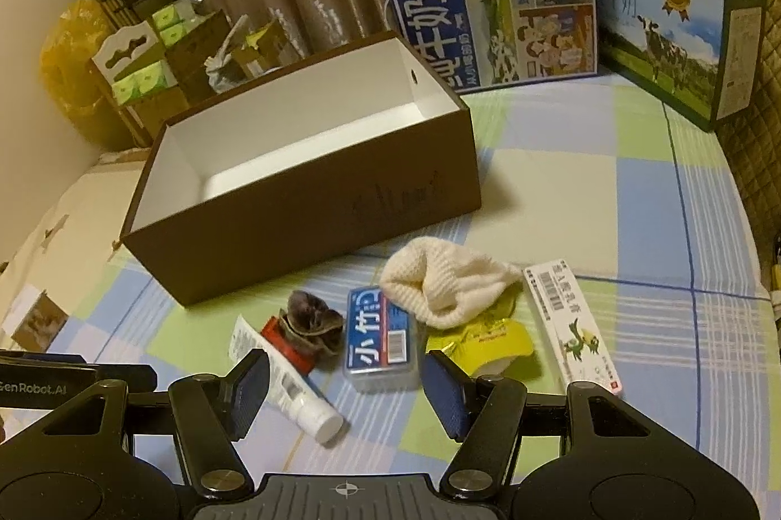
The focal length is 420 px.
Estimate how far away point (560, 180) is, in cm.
39.9
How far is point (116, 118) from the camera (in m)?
1.48
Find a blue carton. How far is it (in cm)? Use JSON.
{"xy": [495, 6], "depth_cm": 44.4}
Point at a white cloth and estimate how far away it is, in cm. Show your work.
Pixel: (439, 281)
Endpoints: (386, 263), (492, 303)
Apparent size = √((492 - 386)² + (303 - 263)²) = 113 px
True size ≈ 8.6 cm
Depth = focal length · true size / apparent size = 420 · 8.6 / 113 = 32.0 cm
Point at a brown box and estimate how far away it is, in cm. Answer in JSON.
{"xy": [336, 153], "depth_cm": 33.5}
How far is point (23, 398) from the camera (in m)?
0.14
